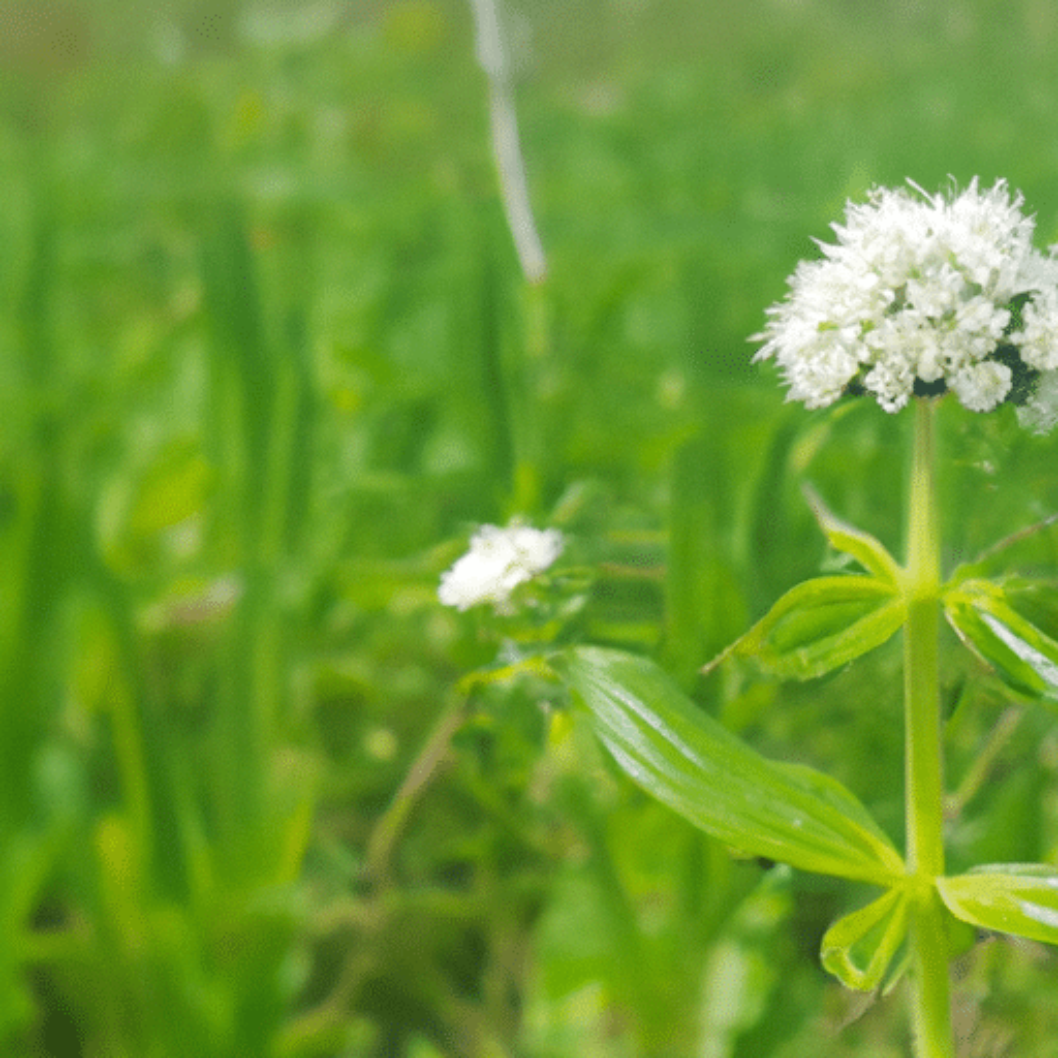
The distance separating the small white floret located at (x=499, y=565) and the lance-shaped green leaf located at (x=722, y=771) is roughly 4.6cm.
In the real world, the longest dimension of the lance-shaped green leaf located at (x=722, y=771) is about 3.8cm.
The longest measurement of the small white floret located at (x=499, y=565) is around 1.5cm.
The picture puts the lance-shaped green leaf located at (x=722, y=771) at a depth of 18.5cm.
